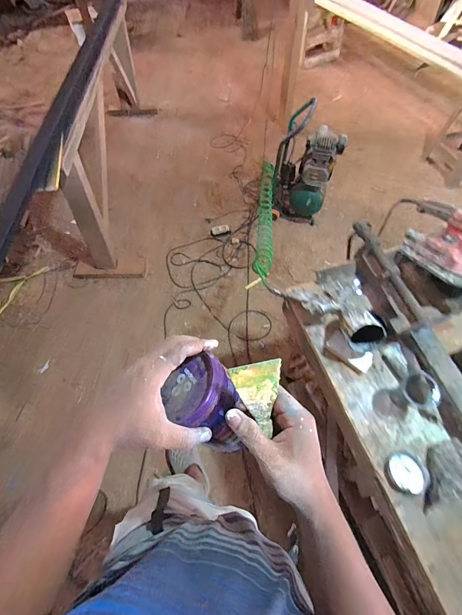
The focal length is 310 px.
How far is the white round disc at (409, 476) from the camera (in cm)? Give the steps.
Opposite edges: (384, 473), (428, 473)
Actual size: about 8.9 cm
Size in the image = 428 - 384 = 44 px
Distance = focal length * actual size / size in the image = 310 * 8.9 / 44 = 62.7 cm
